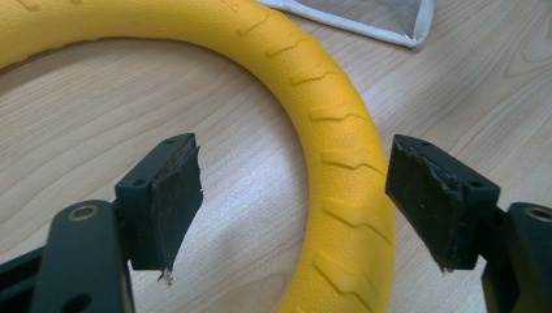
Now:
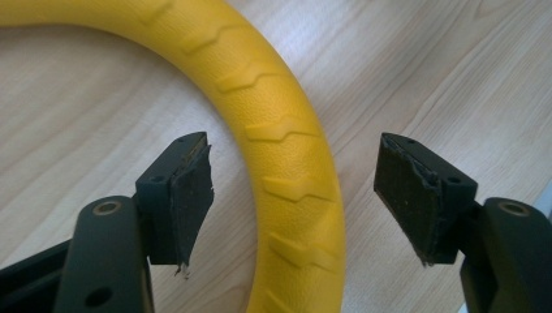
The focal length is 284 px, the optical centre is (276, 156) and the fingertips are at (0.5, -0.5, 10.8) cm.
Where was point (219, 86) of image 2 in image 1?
[292, 79]
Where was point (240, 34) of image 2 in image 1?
[312, 45]
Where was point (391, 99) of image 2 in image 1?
[431, 129]
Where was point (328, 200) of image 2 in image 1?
[381, 173]
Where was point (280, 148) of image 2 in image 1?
[341, 125]
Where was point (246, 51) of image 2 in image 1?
[317, 56]
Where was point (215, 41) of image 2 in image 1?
[294, 46]
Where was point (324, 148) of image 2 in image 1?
[376, 132]
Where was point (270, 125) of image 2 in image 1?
[333, 107]
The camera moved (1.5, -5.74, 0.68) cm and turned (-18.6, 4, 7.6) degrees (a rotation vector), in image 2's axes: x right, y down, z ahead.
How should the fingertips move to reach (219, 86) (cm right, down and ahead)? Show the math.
Same point in image 1: (292, 79)
Lens distortion: small
Corrected for the turn = (292, 79) rotated by (18.6, -4, -7.6) degrees = (254, -34)
Shift in y = -34 − 86 = -120 px
Pixels from centre = -34 − 156 = -190 px
Depth = (focal length × move down − pixels from centre × move ahead) ÷ shift = (284 × (-5.74) − (-190) × 0.68) ÷ (-120) = (-1630.16 − (-129.2)) ÷ (-120) = -1500.96 ÷ (-120) = 12.5 cm
Right of the camera = (x − centre x) × depth ÷ focal length = (219 − 276) × 12.5 ÷ 284 = -2.5 cm
Down from the camera = (y − centre y) × depth ÷ focal length = (86 − 156) × 12.5 ÷ 284 = -3.1 cm
From the fingertips = (right, down, depth) − fingertips = (-2.5, -3.1, 12.5) − (0.5, -0.5, 10.8) = (-3.0, -2.6, 1.7) cm
Between the fingers? no
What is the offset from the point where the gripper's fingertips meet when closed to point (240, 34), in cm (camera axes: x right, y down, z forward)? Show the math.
Same point in image 1: (312, 45)
Lens distortion: small
Corrected for the turn = (312, 45) rotated by (18.6, -4, -7.6) degrees = (272, -84)
Shift in y = -84 − 34 = -118 px
Pixels from centre = -84 − 156 = -240 px
Depth = (focal length × move down − pixels from centre × move ahead) ÷ shift = (284 × (-5.74) − (-240) × 0.68) ÷ (-118) = (-1630.16 − (-163.2)) ÷ (-118) = -1466.96 ÷ (-118) = 12.4 cm
Right of the camera = (x − centre x) × depth ÷ focal length = (240 − 276) × 12.4 ÷ 284 = -1.6 cm
Down from the camera = (y − centre y) × depth ÷ focal length = (34 − 156) × 12.4 ÷ 284 = -5.3 cm
From the fingertips = (right, down, depth) − fingertips = (-1.6, -5.3, 12.4) − (0.5, -0.5, 10.8) = (-2.1, -4.8, 1.6) cm
Between the fingers? no
